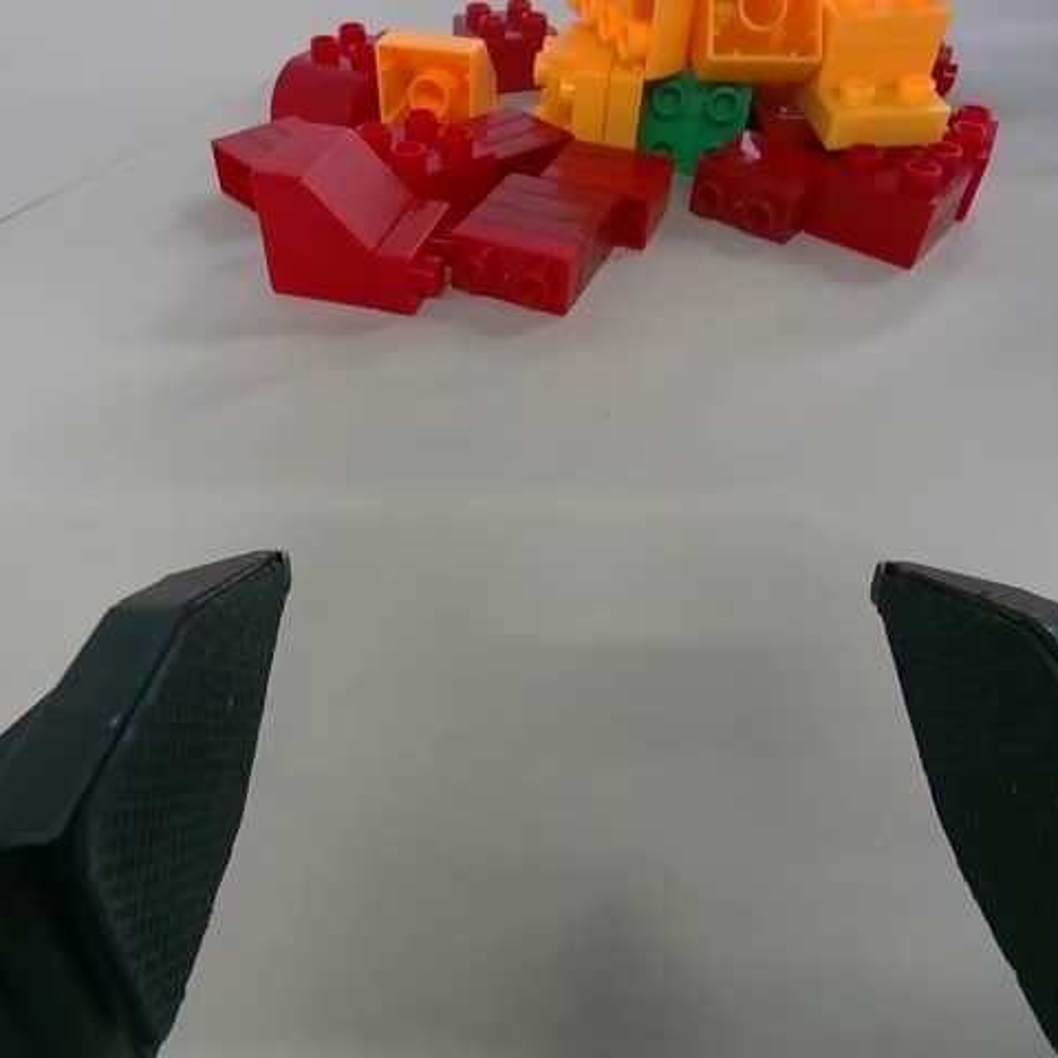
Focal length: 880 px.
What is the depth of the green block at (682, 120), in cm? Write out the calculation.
True size ~ 2.6 cm
Edge pixels: (645, 112), (739, 134)
Size in the image = sqrt((739 - 645)**2 + (134 - 112)**2) = 97 px
Depth = focal length * true size / size in the image = 880 * 2.6 / 97 = 23.6 cm
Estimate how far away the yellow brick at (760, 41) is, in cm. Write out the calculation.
True size ~ 3.2 cm
Edge pixels: (691, 41), (821, 41)
Size in the image = 821 - 691 = 130 px
Depth = focal length * true size / size in the image = 880 * 3.2 / 130 = 21.7 cm
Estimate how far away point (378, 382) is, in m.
0.194
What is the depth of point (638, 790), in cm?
12.1
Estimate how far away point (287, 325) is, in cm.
20.9
